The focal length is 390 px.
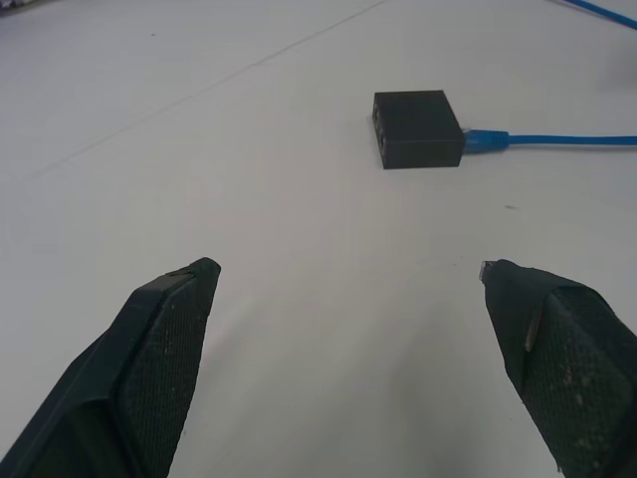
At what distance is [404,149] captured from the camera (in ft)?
0.715

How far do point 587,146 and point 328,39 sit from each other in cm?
22.7

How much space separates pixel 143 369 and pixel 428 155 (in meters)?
0.194

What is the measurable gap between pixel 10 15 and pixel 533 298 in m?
0.585

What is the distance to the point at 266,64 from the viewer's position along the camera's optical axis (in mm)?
321

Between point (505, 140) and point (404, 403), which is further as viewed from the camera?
point (505, 140)

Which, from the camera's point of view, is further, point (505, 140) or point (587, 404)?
point (505, 140)

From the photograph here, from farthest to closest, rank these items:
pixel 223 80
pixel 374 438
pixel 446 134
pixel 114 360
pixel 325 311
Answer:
1. pixel 223 80
2. pixel 446 134
3. pixel 325 311
4. pixel 374 438
5. pixel 114 360

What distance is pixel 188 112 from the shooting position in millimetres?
281

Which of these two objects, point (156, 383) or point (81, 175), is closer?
point (156, 383)

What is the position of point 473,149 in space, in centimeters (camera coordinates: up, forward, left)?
(5.3, 22.8, -8.9)

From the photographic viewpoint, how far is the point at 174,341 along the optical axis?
0.242 ft

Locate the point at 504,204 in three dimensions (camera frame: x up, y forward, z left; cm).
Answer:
(1.9, 20.2, -9.5)

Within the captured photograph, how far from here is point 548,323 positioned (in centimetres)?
7.2

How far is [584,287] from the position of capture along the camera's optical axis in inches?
2.88

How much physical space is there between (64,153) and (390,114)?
214 millimetres

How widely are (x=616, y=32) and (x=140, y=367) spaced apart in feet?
1.416

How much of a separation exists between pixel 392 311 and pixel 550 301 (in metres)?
0.090

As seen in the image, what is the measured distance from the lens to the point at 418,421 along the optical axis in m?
0.123

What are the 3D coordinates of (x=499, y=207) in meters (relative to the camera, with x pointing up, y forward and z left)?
(0.017, 0.201, -0.092)

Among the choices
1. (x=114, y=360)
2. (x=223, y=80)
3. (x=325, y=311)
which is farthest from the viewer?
(x=223, y=80)

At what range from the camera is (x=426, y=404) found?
0.125 m

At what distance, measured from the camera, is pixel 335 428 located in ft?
0.423
